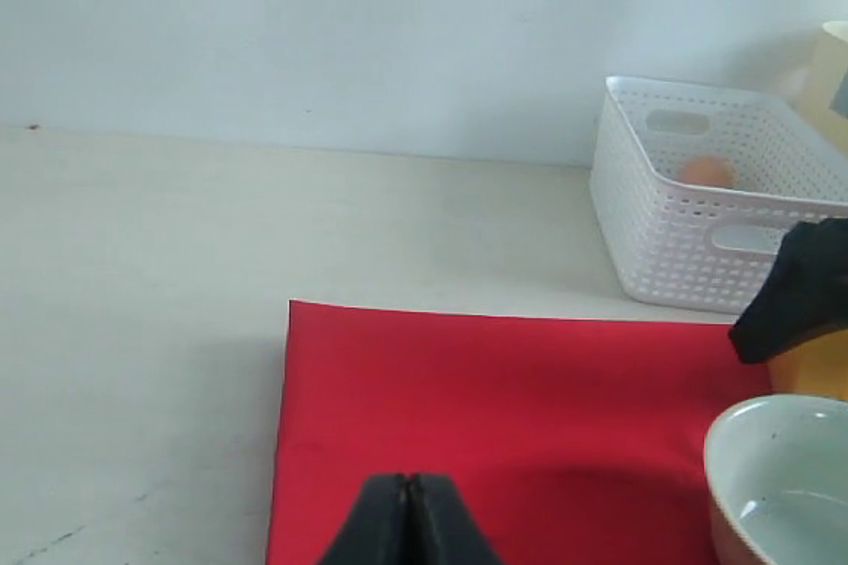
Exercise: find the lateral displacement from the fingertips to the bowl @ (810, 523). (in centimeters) 17.4cm right, more or less.
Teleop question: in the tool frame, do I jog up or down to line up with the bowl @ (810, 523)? It's down in the gripper's frame.
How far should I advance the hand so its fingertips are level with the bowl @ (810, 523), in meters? Something like 0.176m.
